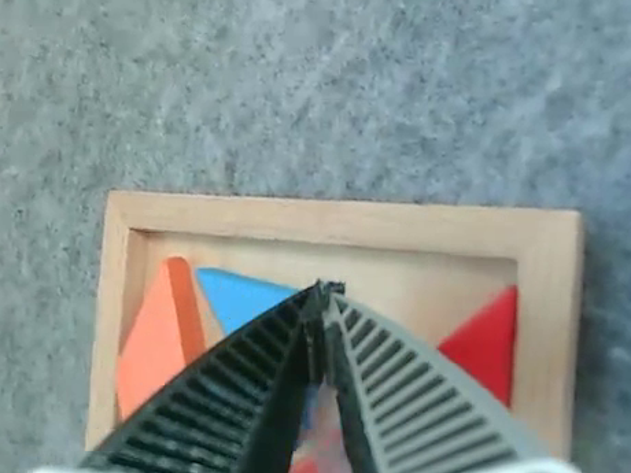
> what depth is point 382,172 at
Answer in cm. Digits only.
13.7
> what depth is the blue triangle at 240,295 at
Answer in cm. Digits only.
14.6
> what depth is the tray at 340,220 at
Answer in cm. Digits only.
13.6
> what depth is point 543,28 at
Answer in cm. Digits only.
11.9
